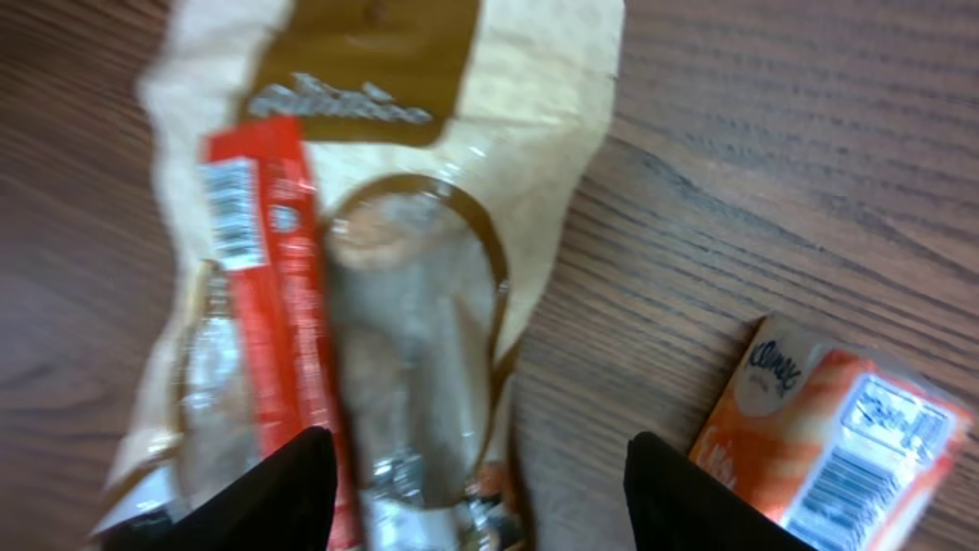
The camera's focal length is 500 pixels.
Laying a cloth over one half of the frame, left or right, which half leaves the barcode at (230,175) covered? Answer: Left.
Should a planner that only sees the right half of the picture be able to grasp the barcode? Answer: No.
